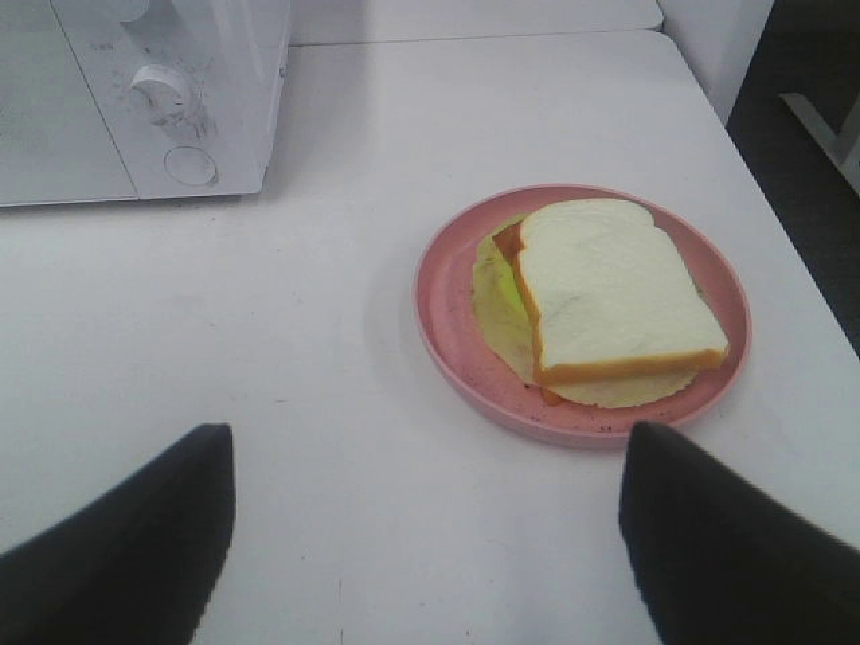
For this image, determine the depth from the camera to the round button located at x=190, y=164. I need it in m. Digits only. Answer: 0.492
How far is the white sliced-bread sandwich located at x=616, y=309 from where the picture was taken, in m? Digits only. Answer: 0.398
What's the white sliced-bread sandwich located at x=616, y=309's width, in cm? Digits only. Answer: 10.5
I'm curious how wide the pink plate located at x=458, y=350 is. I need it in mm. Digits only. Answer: 206
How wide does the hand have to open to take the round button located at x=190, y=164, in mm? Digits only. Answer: 36
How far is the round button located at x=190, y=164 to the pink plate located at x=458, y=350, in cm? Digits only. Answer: 24.1
